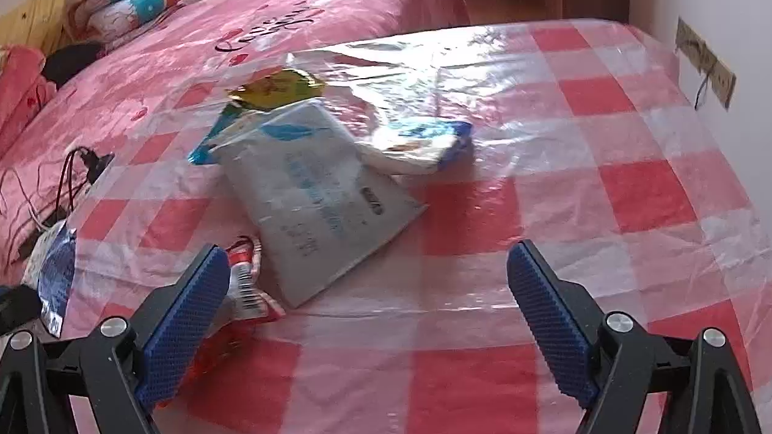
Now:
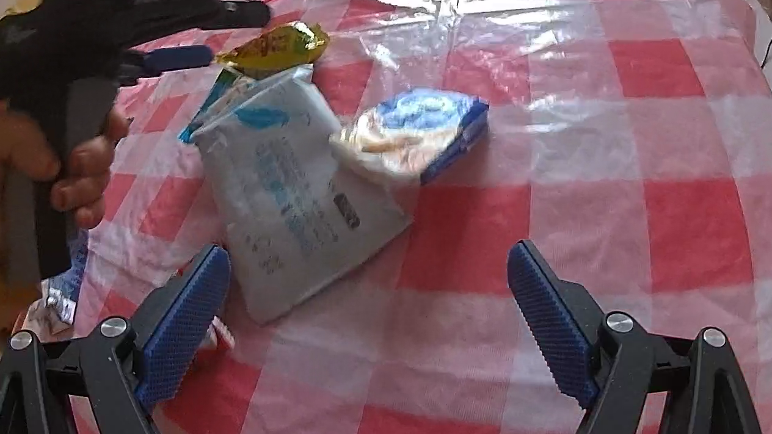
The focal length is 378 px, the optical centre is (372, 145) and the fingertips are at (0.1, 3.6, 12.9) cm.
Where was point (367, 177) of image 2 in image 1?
[388, 174]
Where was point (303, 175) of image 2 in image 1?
[331, 175]
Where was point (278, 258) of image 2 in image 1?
[314, 242]
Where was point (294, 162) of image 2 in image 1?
[321, 165]
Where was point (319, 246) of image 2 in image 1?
[350, 230]
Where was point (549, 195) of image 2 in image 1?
[529, 182]
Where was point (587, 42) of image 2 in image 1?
[540, 82]
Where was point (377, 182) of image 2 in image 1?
[394, 179]
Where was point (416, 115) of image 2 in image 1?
[421, 129]
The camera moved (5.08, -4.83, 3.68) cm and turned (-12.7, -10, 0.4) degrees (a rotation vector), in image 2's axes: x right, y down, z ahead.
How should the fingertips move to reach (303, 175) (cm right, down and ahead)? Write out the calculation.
In image 1: (331, 175)
Lens distortion: small
Corrected for the turn = (331, 175) rotated by (12.7, 10, -0.4) degrees = (397, 91)
Shift in x = 397 - 303 = 94 px
Pixels from centre = 397 - 372 = 25 px
Depth = (focal length · move right - pixels from centre · move ahead) / shift = (378 · 5.08 - 25 · 3.68) / 94 = (1920.24 - 92) / 94 = 1828.24 / 94 = 19.4 cm
Right of the camera = (x - centre x) · depth / focal length = (303 - 372) · 19.4 / 378 = -3.5 cm
Down from the camera = (y - centre y) · depth / focal length = (175 - 145) · 19.4 / 378 = 1.5 cm
Offset = (right, down, depth) - fingertips = (-3.5, 1.5, 19.4) - (0.1, 3.6, 12.9) = (-3.6, -2.1, 6.5) cm
Is that point where the fingertips would close? no
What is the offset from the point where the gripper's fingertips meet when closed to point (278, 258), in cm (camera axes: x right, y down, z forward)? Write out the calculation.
In image 1: (314, 242)
Lens distortion: small
Corrected for the turn = (314, 242) rotated by (12.7, 10, -0.4) degrees = (382, 156)
Shift in x = 382 - 278 = 104 px
Pixels from centre = 382 - 372 = 10 px
Depth = (focal length · move right - pixels from centre · move ahead) / shift = (378 · 5.08 - 10 · 3.68) / 104 = (1920.24 - 36.8) / 104 = 1883.44 / 104 = 18.1 cm
Right of the camera ≈ -4.8 cm
Down from the camera ≈ 5.7 cm
Offset = (right, down, depth) - fingertips = (-4.8, 5.7, 18.1) - (0.1, 3.6, 12.9) = (-4.9, 2.1, 5.2) cm
Is that point where the fingertips would close? no
